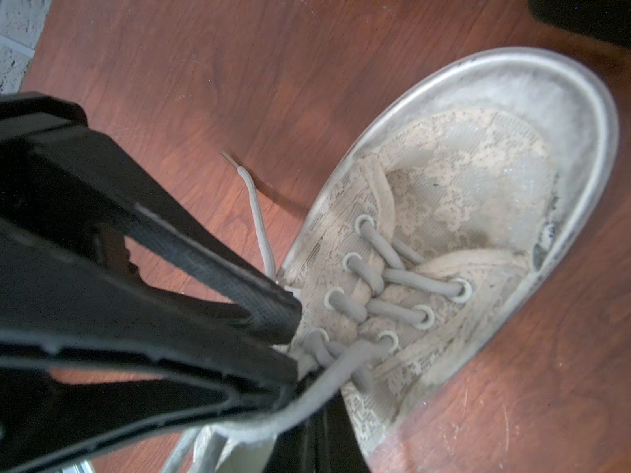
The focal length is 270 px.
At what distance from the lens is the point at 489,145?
9.7 centimetres

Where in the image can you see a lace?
(340, 368)

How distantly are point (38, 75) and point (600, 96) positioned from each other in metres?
0.481

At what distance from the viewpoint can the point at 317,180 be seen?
0.546ft

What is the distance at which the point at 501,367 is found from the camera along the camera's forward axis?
0.129 meters

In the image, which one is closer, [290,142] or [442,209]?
[442,209]

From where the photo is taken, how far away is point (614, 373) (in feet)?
0.375

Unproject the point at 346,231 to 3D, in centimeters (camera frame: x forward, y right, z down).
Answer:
(11.2, 1.3, -0.2)

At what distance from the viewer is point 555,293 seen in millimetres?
122

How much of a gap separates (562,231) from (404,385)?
73 millimetres

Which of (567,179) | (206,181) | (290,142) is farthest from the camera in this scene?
(206,181)

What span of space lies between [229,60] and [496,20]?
168 mm

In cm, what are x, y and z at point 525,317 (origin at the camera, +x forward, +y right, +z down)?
(12.6, 10.0, 3.6)

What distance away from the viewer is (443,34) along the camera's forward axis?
139 mm

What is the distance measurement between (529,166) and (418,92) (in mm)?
47

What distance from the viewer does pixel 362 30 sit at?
0.513 ft

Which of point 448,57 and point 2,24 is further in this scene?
point 2,24

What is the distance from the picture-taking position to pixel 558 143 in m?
0.085
